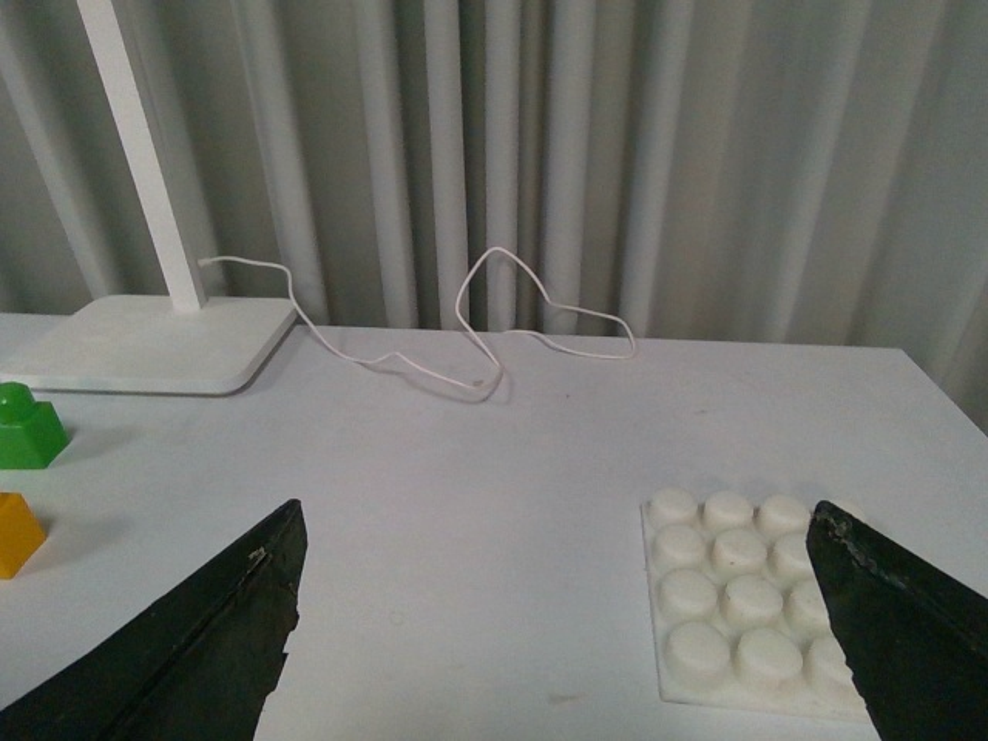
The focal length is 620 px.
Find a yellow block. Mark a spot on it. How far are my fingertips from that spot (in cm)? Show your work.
Where the fingertips would meet: at (542, 516), depth ~ 10.0 cm
Yellow block: at (22, 533), depth ~ 35.1 cm
Forward = object depth - fingertip depth = 35.1 - 10.0 = 25.1 cm
Right of the fingertips ~ -28.0 cm
Down from the fingertips ~ 6.7 cm
Straight-line distance = sqrt(forward**2 + right**2 + down**2) = sqrt(25.1**2 + (-28.0)**2 + 6.7**2) = 38.2 cm
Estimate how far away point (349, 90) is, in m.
0.547
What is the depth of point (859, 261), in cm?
58.1
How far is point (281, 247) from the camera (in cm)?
61.0
